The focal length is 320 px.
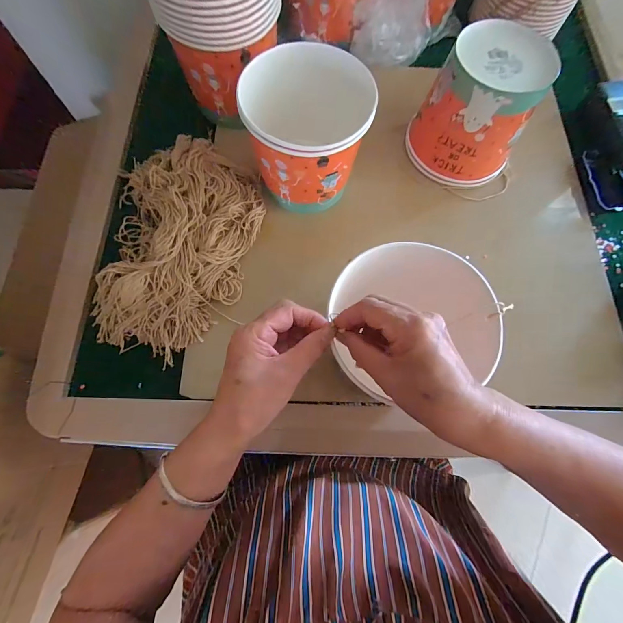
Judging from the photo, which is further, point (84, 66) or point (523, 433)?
point (84, 66)

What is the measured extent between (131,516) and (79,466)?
0.462 m

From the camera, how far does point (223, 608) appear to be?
0.243m

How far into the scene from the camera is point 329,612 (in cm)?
23.4

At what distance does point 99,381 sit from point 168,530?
24.7cm

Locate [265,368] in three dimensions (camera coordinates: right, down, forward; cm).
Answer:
(-3.6, 4.5, 25.1)

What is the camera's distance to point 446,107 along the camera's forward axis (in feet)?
1.412

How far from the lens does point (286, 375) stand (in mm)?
256

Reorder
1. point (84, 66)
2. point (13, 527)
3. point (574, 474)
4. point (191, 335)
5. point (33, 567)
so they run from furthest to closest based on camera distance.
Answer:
point (84, 66), point (33, 567), point (13, 527), point (191, 335), point (574, 474)

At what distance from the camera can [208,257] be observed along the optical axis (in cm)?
41.5

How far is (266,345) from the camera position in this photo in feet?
0.850

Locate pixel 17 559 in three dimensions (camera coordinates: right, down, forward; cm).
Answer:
(-46.4, 39.1, 50.7)

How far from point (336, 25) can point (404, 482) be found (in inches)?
29.85

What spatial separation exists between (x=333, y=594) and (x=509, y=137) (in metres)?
0.556

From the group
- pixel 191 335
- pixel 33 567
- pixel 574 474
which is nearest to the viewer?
pixel 574 474

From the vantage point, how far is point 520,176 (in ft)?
1.680

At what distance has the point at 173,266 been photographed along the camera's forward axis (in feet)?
1.330

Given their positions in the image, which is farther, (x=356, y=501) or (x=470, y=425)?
(x=356, y=501)

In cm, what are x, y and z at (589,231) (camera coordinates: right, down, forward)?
(42.1, -12.1, 48.6)

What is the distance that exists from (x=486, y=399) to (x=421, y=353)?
0.058 m

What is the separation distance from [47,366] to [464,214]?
61.3 centimetres

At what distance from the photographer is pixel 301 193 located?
0.430 metres

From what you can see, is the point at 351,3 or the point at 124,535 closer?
the point at 124,535
